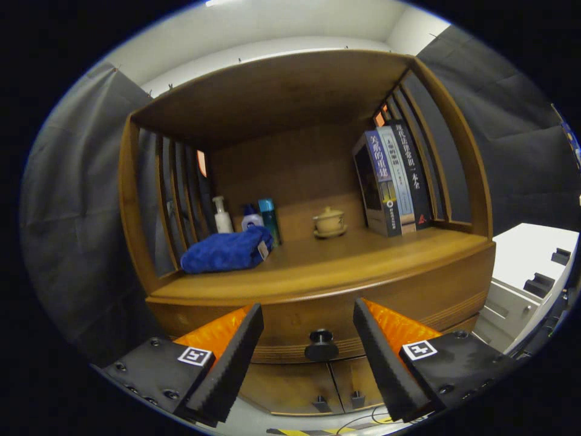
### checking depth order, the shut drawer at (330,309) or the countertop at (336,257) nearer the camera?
The shut drawer.

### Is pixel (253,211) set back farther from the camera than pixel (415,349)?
Yes.

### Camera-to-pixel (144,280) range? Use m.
0.268 m.

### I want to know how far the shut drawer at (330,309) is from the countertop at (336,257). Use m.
0.133 m.

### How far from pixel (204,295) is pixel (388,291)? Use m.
0.258 m.

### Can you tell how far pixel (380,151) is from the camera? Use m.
0.361 m.

